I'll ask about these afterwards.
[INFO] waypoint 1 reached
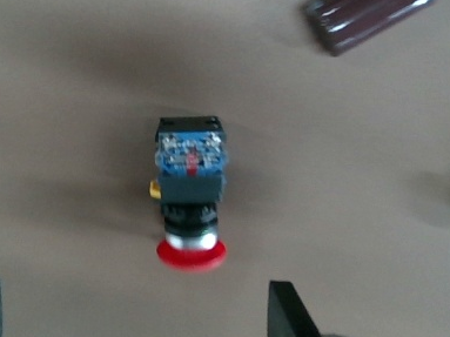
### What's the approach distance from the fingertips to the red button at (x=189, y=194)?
7.0 centimeters.

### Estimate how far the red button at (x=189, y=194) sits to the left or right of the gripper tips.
Right 2.2 centimeters.

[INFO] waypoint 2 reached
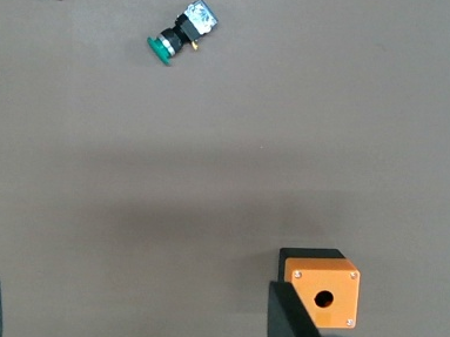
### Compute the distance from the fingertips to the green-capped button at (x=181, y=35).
39.3 centimeters.

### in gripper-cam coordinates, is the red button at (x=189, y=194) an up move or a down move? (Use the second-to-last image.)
Up.

